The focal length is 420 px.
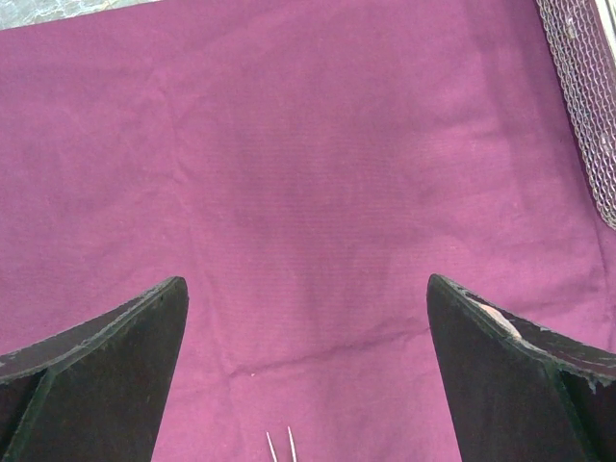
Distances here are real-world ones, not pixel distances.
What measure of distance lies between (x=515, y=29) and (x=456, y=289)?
0.304 metres

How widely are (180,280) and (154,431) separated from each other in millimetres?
46

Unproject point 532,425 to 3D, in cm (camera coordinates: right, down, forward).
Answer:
(4.2, 3.7, 7.7)

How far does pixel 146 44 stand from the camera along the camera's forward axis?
327 millimetres

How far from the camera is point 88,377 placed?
82mm

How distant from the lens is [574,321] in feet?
1.085

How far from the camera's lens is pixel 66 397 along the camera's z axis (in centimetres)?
7.5

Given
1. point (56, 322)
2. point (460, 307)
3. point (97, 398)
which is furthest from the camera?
point (56, 322)

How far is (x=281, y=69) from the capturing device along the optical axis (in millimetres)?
329

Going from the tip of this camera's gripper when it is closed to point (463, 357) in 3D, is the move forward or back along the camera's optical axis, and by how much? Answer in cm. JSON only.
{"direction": "back", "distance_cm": 3.7}

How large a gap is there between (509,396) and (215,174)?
278 mm

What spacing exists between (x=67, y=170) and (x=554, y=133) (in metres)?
0.388

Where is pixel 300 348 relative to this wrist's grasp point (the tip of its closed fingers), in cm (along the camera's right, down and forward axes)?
(-0.5, 7.4, 17.7)

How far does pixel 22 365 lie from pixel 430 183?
0.992 feet

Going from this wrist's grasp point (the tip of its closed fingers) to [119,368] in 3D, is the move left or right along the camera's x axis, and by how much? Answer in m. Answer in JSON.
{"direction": "left", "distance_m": 0.042}

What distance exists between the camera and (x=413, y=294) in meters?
0.329

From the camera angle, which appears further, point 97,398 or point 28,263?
point 28,263

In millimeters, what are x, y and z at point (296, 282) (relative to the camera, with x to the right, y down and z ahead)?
(-9, 40, 327)

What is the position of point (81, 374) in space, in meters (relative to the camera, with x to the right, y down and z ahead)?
(-0.044, 0.028, 0.079)

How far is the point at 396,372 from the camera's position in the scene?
12.90 inches

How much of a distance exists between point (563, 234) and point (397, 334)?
0.512ft

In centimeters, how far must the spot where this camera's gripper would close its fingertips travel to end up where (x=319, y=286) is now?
18.0

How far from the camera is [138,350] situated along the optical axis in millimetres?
105

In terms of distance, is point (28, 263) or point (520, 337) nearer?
point (520, 337)

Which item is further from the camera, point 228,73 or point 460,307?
point 228,73

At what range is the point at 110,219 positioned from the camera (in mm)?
325

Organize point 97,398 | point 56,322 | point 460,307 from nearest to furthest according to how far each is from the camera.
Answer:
point 97,398
point 460,307
point 56,322
